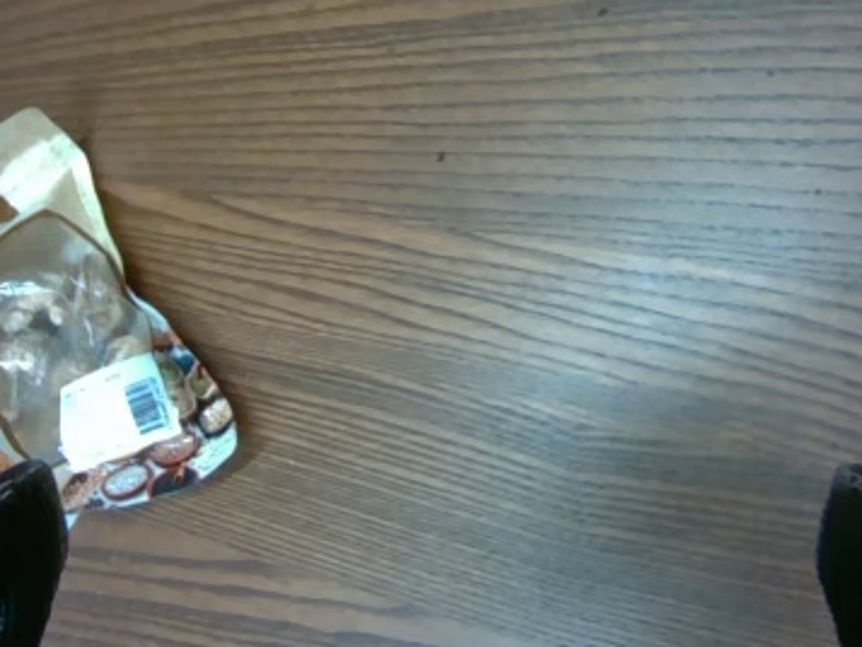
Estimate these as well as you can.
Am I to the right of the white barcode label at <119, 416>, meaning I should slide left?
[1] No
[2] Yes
[2] Yes
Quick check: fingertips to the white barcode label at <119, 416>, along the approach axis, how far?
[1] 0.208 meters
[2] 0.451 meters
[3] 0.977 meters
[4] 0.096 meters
[1] 0.208 meters
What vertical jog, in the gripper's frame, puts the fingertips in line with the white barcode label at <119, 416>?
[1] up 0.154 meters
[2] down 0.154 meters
[2] down 0.154 meters
